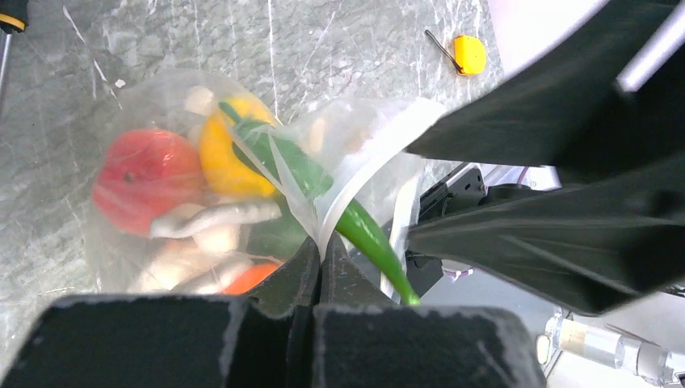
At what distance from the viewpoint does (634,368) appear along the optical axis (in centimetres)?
64.5

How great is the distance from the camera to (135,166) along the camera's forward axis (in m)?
0.28

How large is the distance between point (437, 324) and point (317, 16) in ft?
1.38

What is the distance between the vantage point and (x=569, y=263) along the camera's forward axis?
0.12 metres

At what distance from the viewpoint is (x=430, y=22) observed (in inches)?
20.07

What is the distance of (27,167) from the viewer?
250 mm

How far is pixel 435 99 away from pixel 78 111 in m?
0.44

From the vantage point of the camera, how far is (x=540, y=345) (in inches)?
28.69

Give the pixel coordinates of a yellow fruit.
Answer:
(229, 153)

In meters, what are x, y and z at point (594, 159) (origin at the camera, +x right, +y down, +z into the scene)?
(0.111, -0.016, 0.152)

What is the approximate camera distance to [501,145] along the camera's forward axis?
0.17 m

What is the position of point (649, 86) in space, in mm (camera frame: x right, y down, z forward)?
(120, -42, 134)

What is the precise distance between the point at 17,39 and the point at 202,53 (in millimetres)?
128

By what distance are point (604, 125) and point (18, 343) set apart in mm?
387

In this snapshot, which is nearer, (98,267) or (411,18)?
(98,267)

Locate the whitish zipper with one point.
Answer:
[367, 170]

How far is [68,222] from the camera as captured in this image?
0.869 ft

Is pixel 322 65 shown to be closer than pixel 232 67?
No

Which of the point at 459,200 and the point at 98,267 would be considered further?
the point at 459,200
